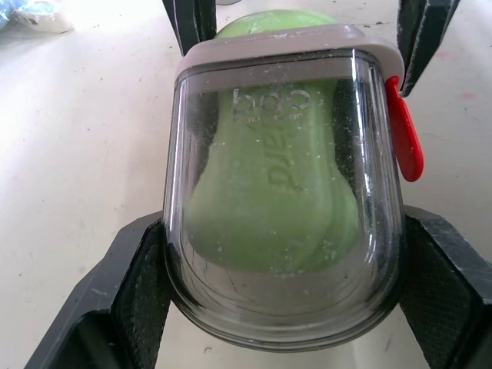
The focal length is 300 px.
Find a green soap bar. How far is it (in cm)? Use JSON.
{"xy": [270, 207], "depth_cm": 7.2}
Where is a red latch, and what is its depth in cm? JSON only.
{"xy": [407, 147], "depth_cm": 7.9}
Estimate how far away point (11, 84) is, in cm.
20.4
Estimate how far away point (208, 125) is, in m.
0.082
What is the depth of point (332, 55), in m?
0.080
